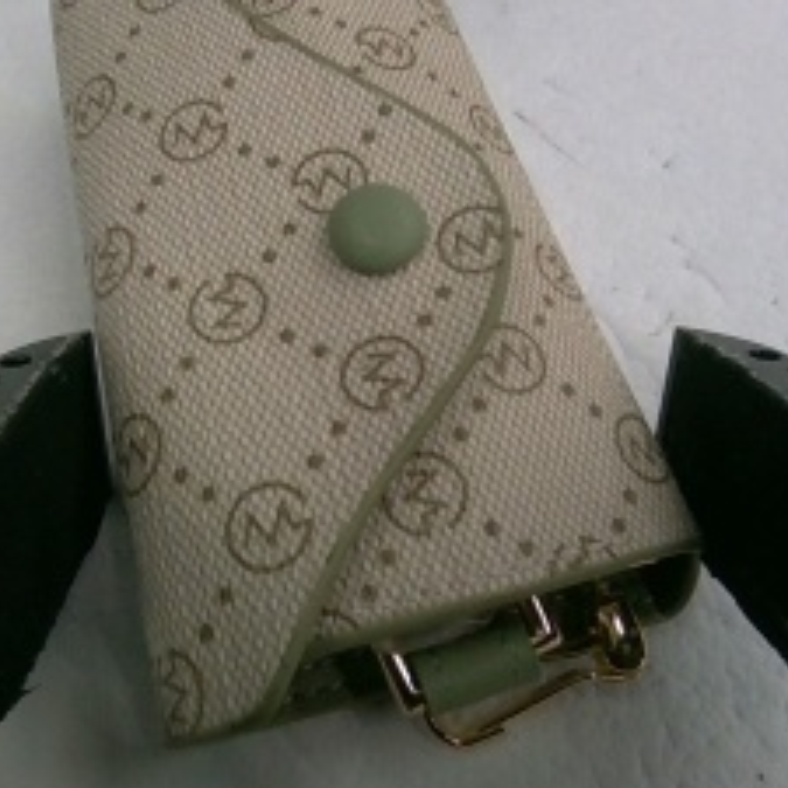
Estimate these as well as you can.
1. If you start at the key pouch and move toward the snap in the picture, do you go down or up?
up
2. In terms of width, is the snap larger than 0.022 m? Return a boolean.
false
